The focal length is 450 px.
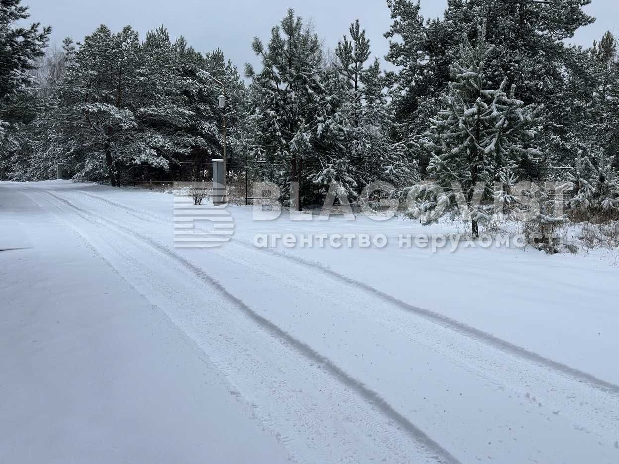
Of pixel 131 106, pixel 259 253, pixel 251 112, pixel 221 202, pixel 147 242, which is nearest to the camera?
pixel 259 253

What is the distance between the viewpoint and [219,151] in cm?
3586

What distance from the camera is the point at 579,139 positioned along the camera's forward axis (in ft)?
51.2

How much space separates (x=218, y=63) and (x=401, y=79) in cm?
2258

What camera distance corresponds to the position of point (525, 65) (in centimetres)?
1338

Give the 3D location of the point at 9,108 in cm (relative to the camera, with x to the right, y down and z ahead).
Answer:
(-1144, -486, 1919)

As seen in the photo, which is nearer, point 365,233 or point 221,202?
point 365,233

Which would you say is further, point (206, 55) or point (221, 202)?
point (206, 55)

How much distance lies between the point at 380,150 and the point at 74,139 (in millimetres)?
24735

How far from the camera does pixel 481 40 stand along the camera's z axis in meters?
8.81

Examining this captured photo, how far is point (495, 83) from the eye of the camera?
14.3m

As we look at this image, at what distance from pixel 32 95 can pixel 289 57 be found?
53.5 ft

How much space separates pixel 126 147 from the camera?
30.2 m

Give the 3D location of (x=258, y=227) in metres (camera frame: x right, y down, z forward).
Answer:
(-1.17, -0.13, 11.18)

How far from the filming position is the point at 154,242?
919 centimetres

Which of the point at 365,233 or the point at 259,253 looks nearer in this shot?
the point at 259,253

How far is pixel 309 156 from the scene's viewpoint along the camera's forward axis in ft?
48.4

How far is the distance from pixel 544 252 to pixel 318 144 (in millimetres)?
8952

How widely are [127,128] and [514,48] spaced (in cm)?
2460

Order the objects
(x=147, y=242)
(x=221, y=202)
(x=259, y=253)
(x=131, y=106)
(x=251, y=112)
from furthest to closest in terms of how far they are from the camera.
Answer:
(x=131, y=106) → (x=221, y=202) → (x=251, y=112) → (x=147, y=242) → (x=259, y=253)

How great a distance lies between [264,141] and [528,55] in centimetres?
938

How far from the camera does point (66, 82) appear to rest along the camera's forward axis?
30.7 metres

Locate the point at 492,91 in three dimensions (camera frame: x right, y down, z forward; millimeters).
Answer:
(3793, -2923, 8822)
